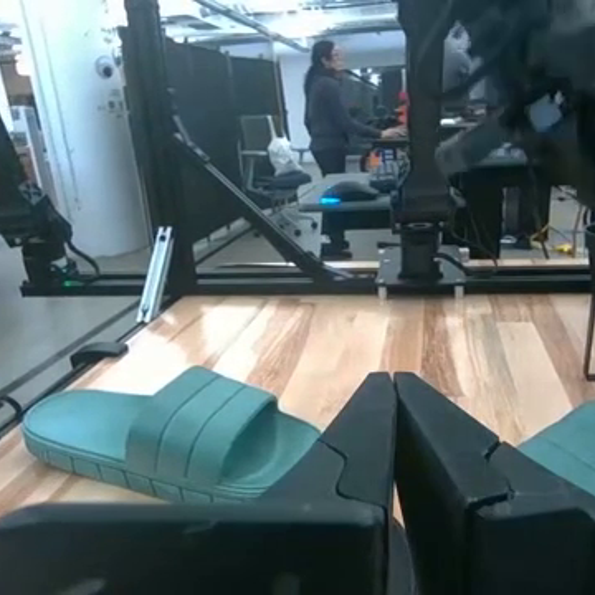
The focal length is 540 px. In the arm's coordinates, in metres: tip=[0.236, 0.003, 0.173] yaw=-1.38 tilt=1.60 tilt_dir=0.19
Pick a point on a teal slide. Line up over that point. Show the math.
Teal slide: at (197, 443)
Where the gripper would land: below the image
Error right in the image ≈ -0.110 m
Error up in the image ≈ 0.214 m
Image right, in the arm's axes = (cos(yaw), sin(yaw)) = (cos(-1.38), sin(-1.38)) = (0.190, -0.982)
Image up, in the arm's axes = (-sin(yaw), cos(yaw)) = (0.982, 0.190)
Move = error right × image right + error up × image up = -0.110 × (0.190, -0.982) + 0.214 × (0.982, 0.190) = (0.189, 0.149) m
Target = tip + move = (0.236, 0.003) + (0.189, 0.149) = (0.425, 0.152) m
Length of the move = √(0.189² + 0.149²) = 0.241 m
Already lined up (within 0.02 m)? 0.241 ≥ 0.02, so no
